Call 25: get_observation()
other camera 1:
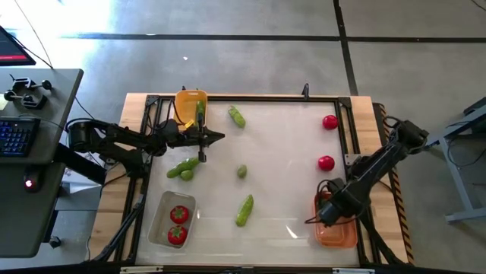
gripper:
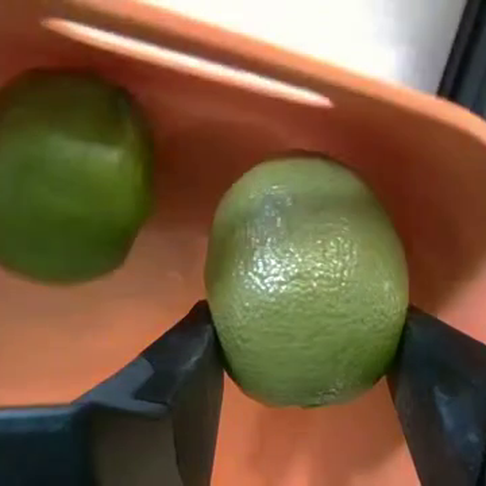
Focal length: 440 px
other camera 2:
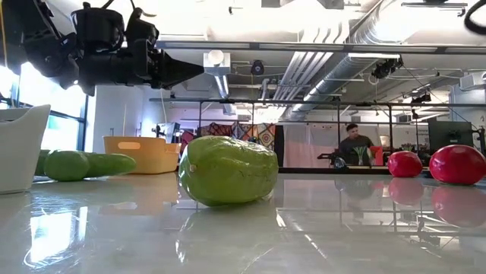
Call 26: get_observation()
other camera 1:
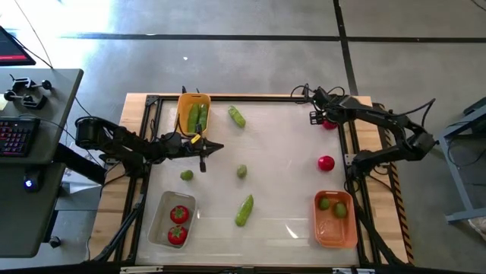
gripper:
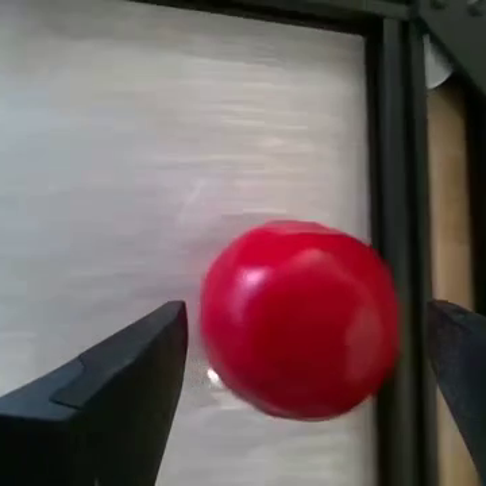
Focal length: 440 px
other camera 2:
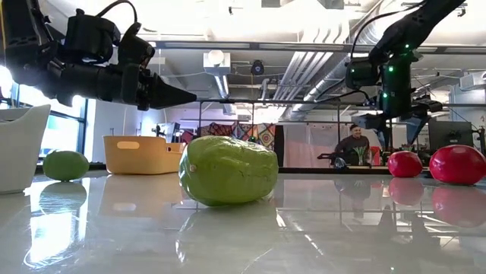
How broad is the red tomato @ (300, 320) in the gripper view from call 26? ~0.064 m
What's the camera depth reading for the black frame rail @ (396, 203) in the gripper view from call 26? ~0.193 m
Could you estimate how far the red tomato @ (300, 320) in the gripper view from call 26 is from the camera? ~0.130 m
